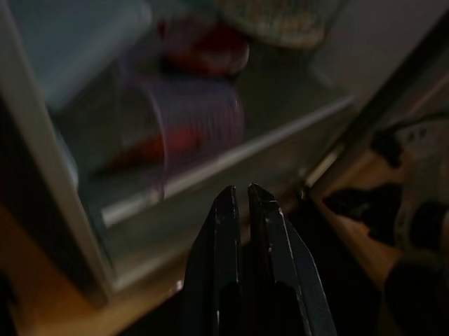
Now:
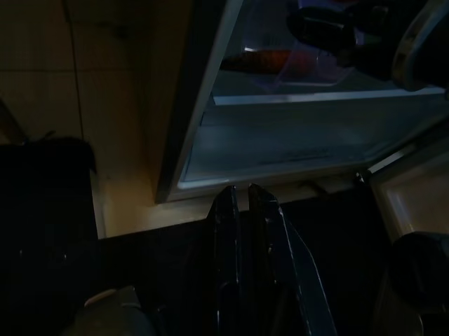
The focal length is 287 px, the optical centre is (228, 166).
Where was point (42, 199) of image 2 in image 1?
out of view
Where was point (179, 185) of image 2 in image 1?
[114, 283]
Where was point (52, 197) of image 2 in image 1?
out of view
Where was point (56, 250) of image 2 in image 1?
out of view
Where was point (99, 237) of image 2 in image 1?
out of view
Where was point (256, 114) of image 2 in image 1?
[160, 203]
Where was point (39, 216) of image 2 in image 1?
out of view
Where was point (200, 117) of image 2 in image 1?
[94, 238]
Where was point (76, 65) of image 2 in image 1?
out of view
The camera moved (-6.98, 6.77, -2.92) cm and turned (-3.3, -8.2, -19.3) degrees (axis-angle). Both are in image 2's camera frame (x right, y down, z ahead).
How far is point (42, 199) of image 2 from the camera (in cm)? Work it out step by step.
Same point in image 1: out of view, so can't triangulate
Depth by eye ≈ 49.3 cm
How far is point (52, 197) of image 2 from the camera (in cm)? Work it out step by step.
Same point in image 1: out of view, so can't triangulate
Depth by eye ≈ 49.9 cm
